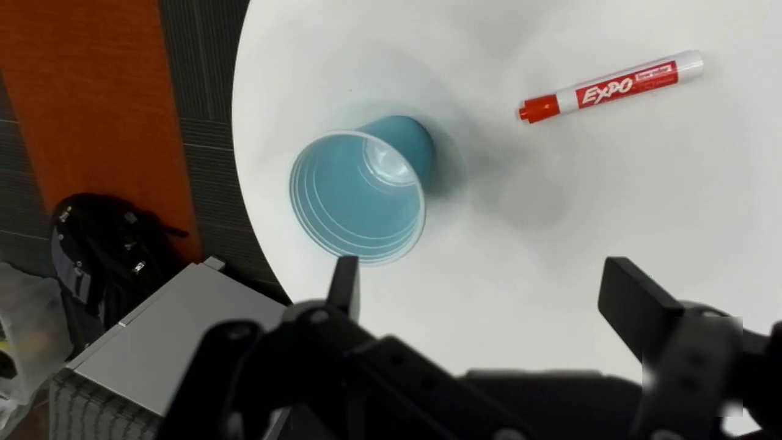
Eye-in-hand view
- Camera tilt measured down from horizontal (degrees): 60
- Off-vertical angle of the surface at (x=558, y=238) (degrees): 90
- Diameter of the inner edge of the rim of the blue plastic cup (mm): 85
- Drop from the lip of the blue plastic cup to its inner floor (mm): 115
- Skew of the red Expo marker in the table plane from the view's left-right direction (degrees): 20
